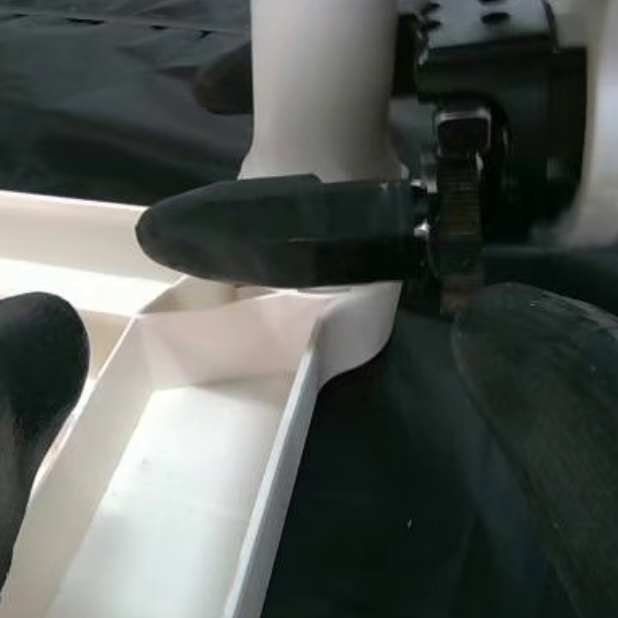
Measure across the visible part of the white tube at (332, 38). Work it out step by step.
Actual size ≈ 3.8 cm
Edges: (252, 37), (393, 40)
Size in pixels = √((393 − 252)² + (40 − 37)²) = 141 px
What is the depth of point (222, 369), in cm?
19.2
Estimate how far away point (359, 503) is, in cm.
16.7
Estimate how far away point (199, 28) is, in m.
0.429
